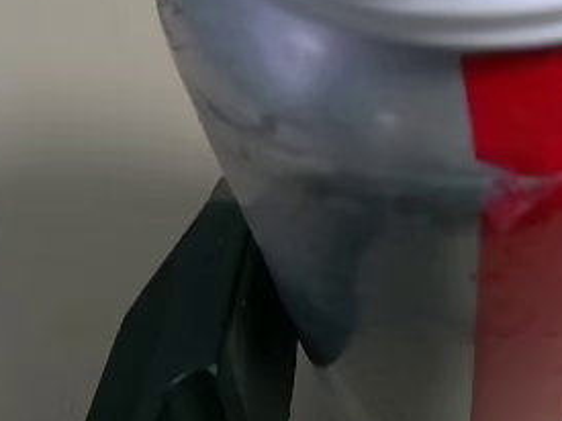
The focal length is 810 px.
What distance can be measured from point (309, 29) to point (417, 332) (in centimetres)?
3.4

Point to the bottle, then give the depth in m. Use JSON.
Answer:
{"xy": [493, 74], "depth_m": 0.051}

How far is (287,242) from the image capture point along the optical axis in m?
0.07

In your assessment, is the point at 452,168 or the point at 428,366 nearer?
the point at 452,168

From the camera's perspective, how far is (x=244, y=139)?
63 mm

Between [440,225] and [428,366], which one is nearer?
[440,225]

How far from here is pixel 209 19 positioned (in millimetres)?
59

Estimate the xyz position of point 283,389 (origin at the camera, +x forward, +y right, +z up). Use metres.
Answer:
(0.101, 0.001, -0.021)

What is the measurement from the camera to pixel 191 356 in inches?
3.30

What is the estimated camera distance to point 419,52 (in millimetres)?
51

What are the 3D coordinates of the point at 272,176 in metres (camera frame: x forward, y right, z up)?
(0.064, 0.000, 0.003)

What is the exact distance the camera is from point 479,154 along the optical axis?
53 millimetres

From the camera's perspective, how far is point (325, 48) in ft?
0.17

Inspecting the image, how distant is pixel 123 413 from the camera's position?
8.0 centimetres

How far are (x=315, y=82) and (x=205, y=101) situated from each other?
1.3cm
